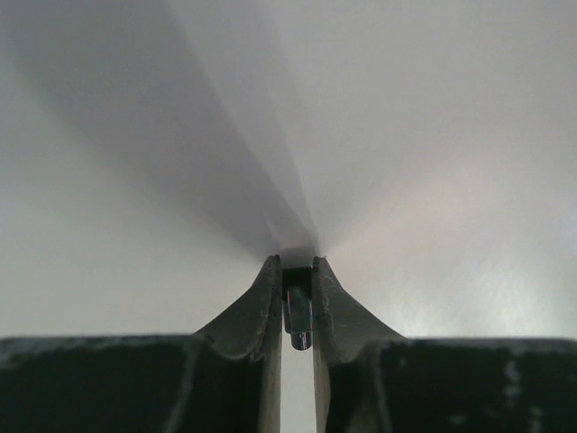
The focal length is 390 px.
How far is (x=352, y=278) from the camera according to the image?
0.504 feet

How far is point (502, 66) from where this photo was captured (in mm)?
117

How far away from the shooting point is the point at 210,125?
126 mm

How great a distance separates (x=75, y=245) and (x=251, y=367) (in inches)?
4.96

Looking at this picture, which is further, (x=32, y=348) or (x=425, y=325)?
(x=425, y=325)

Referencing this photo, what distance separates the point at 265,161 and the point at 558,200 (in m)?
0.108

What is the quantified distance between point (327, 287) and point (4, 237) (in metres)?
0.122

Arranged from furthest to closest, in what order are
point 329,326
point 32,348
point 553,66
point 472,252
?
1. point 472,252
2. point 553,66
3. point 329,326
4. point 32,348

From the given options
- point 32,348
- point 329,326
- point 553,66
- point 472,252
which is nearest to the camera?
point 32,348

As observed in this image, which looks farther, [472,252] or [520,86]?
[472,252]

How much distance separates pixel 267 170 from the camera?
0.133m

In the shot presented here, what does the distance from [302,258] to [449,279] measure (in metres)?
0.061

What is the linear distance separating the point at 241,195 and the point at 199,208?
1.6 centimetres

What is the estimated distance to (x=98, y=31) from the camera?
0.374 ft

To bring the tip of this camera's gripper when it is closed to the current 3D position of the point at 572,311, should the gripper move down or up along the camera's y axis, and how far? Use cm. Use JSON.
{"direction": "down", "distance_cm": 2.3}

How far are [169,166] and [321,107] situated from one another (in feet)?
0.179

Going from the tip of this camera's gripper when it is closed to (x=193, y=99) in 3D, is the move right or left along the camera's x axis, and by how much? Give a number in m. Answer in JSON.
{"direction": "left", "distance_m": 0.034}

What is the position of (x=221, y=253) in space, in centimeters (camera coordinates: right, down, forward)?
(-2.5, 1.4, 14.8)

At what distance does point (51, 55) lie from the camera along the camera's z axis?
0.117 m

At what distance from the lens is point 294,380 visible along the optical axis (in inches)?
7.09

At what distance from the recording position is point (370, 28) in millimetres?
113

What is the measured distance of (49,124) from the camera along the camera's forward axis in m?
0.126

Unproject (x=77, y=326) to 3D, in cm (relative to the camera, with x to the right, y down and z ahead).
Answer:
(-8.8, 4.6, 16.5)

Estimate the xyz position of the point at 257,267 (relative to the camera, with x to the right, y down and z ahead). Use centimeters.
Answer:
(-1.2, 2.0, 15.1)

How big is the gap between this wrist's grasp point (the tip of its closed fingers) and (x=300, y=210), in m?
0.022

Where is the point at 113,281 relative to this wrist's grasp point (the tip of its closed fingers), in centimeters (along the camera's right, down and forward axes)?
(-7.3, 0.7, 0.5)

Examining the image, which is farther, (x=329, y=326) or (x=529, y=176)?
(x=529, y=176)
